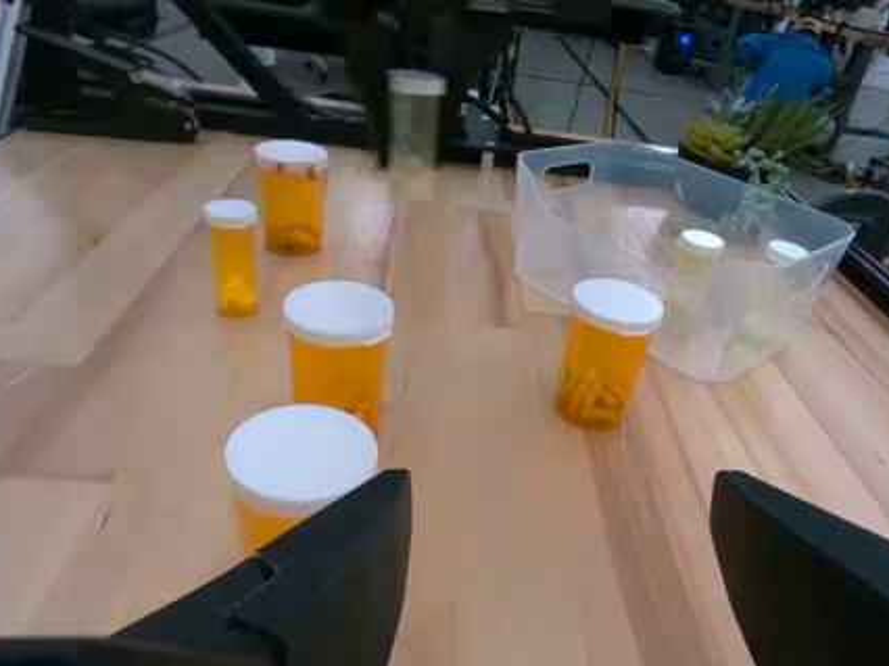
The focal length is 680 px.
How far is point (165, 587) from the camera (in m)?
0.246
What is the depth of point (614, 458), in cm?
34.0
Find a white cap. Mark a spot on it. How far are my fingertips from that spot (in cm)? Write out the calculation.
Where the fingertips would meet: at (575, 495), depth ≈ 10.9 cm
White cap: at (337, 310), depth ≈ 28.9 cm
Forward = object depth - fingertip depth = 28.9 - 10.9 = 18.0 cm
Right of the fingertips ≈ -8.4 cm
Down from the fingertips ≈ -4.8 cm
Distance = √(forward² + right² + down²) = √(18.0² + (-8.4)² + (-4.8)²) = 20.4 cm
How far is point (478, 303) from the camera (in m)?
0.453
